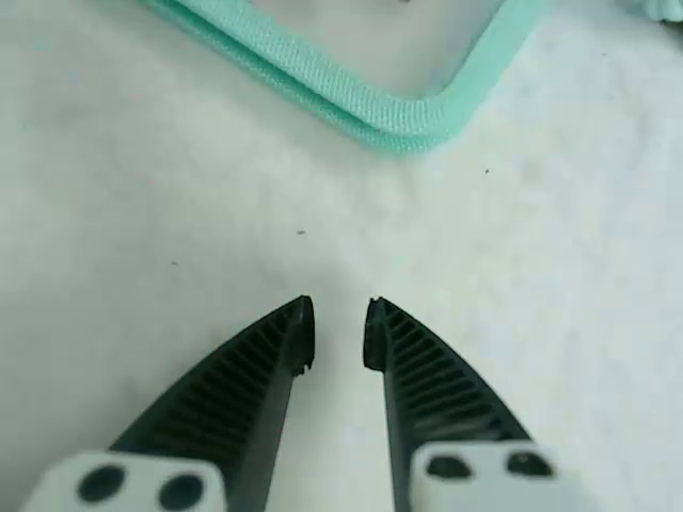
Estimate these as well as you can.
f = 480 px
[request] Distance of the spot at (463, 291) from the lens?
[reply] The depth is 16.2 cm.
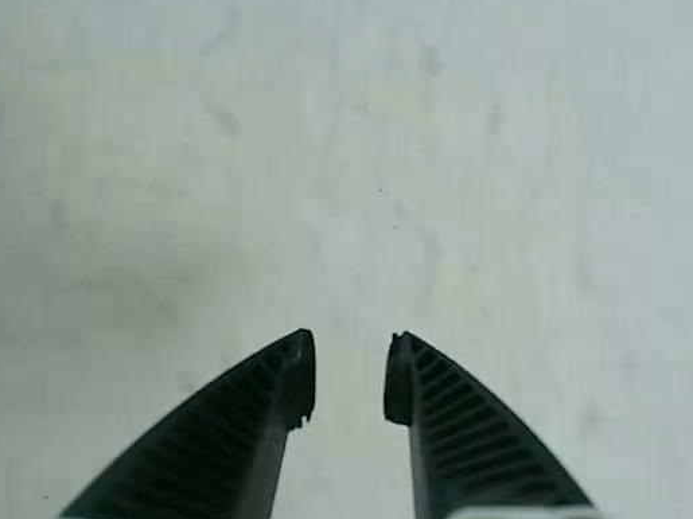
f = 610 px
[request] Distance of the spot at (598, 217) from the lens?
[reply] The depth is 23.7 cm.
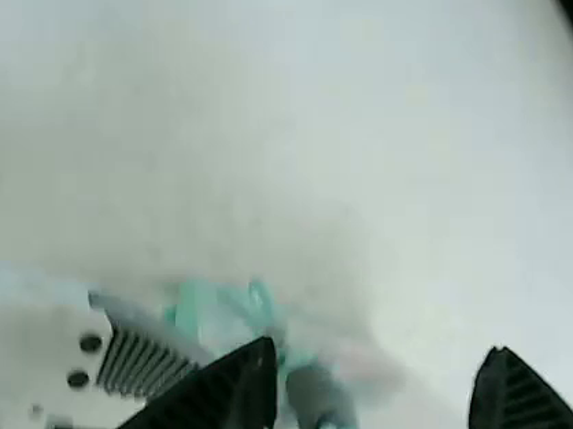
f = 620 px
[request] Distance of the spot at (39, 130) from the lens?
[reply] The depth is 36.0 cm.
